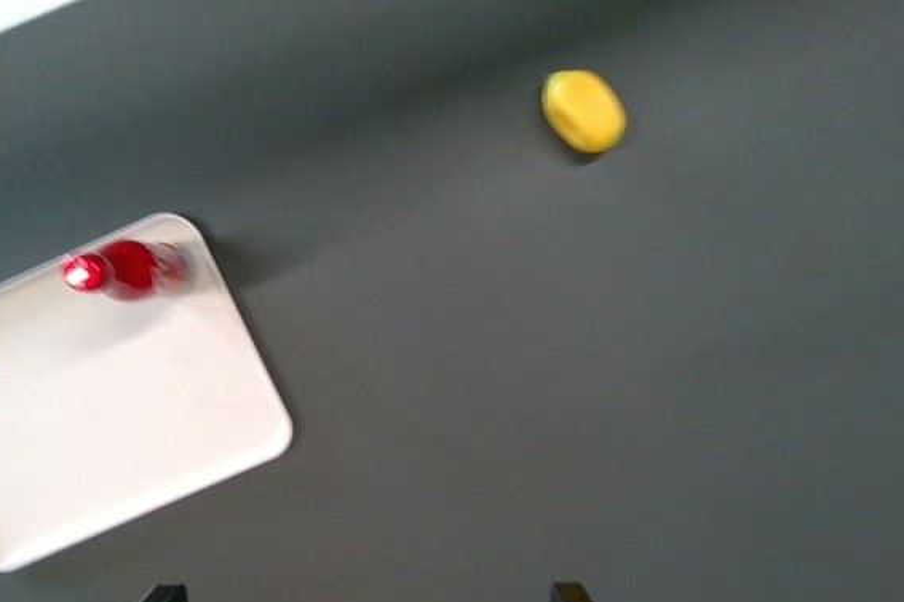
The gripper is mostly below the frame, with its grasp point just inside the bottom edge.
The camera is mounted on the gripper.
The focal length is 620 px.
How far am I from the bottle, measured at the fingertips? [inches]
Estimated at 16.1 inches.

